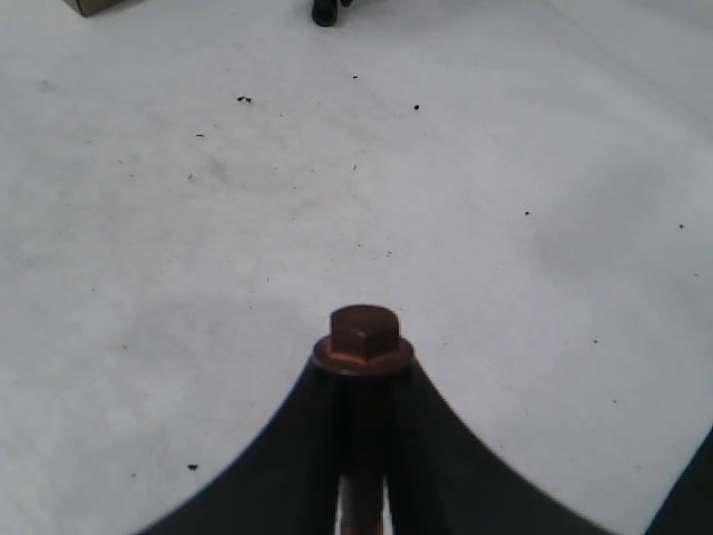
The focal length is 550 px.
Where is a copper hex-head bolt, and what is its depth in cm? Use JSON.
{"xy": [364, 344], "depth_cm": 10.0}
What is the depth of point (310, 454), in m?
0.08
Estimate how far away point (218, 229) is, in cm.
28.5
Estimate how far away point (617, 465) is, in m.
0.23
